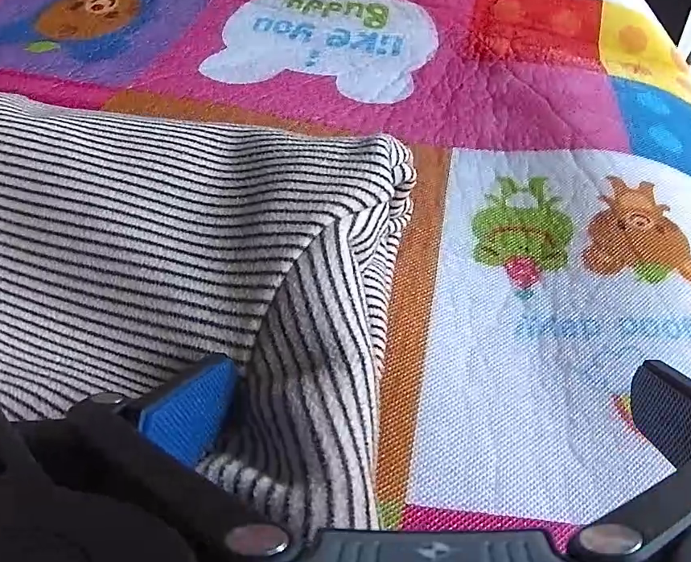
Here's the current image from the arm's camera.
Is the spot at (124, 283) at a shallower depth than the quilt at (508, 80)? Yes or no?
Yes

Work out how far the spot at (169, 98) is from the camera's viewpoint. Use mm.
Approx. 322 mm

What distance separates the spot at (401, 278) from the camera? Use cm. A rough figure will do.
Approx. 23 cm

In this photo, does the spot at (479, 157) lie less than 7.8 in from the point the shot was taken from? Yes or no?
No

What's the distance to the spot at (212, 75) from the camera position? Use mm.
Approx. 343 mm

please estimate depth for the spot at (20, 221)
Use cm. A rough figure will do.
Approx. 18 cm

